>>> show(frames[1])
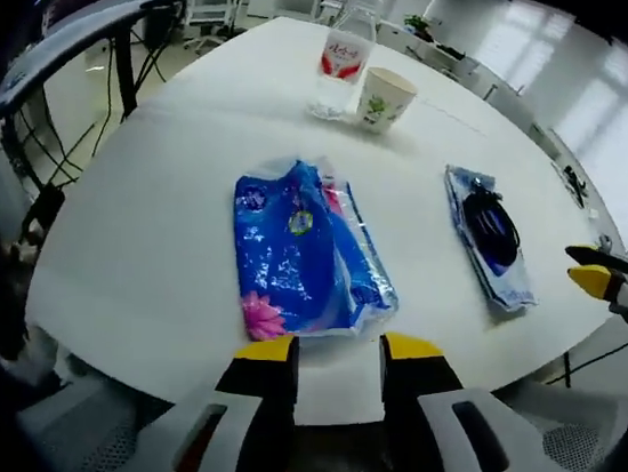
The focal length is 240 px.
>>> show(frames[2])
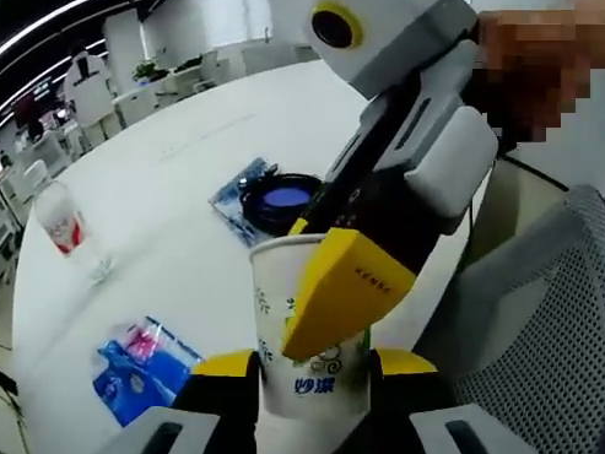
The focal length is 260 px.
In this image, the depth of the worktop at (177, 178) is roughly 0.424 m.
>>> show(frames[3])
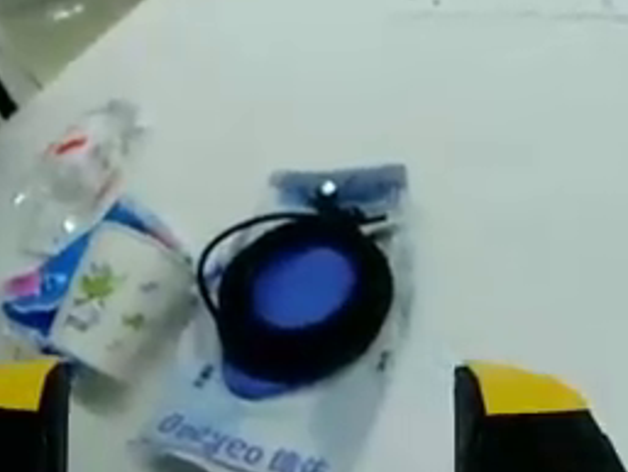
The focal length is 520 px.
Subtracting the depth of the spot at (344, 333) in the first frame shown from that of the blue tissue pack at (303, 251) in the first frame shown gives 0.034 m.
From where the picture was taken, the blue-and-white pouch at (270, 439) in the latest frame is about 0.250 m away.
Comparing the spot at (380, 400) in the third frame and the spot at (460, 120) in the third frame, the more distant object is the spot at (460, 120) in the third frame.
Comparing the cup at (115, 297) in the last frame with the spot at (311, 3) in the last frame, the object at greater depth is the spot at (311, 3) in the last frame.
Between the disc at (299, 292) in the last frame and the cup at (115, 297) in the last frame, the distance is 0.105 m.
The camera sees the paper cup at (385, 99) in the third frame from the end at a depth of 0.256 m.
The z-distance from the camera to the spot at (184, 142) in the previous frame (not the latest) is 0.551 m.
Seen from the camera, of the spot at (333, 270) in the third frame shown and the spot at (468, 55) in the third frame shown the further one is the spot at (468, 55) in the third frame shown.
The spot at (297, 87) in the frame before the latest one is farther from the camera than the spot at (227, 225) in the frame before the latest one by 0.493 m.
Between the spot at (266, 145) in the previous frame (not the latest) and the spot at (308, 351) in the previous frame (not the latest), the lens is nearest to the spot at (308, 351) in the previous frame (not the latest).
